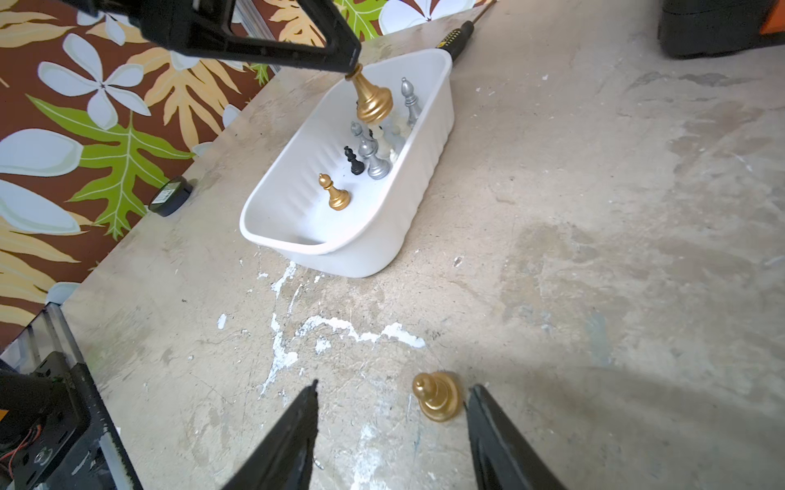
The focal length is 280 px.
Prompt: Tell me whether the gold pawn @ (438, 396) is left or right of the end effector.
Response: right

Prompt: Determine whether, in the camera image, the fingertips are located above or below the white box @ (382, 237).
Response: below

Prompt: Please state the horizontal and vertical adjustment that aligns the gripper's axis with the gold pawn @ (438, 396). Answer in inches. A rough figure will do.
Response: right: 1 in, then down: 2 in

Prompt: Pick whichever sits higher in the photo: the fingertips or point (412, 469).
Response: the fingertips

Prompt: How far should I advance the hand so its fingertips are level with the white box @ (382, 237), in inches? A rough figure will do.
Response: 5 in

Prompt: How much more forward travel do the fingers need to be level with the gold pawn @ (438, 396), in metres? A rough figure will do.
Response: 0.04 m

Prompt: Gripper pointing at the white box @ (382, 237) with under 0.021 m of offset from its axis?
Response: yes

